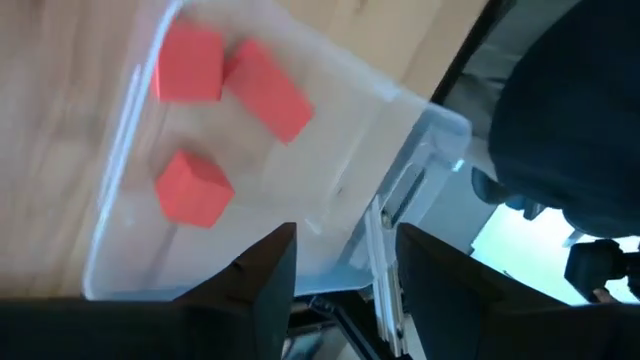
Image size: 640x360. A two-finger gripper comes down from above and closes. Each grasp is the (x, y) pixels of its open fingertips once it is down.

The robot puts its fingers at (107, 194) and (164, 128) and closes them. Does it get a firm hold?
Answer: No

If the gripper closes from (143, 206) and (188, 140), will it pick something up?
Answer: Yes

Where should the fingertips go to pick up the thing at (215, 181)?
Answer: [[151, 226], [230, 138]]

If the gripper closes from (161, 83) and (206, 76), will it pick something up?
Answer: No

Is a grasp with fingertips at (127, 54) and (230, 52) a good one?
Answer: Yes

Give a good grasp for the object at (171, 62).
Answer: [[123, 58], [234, 60]]

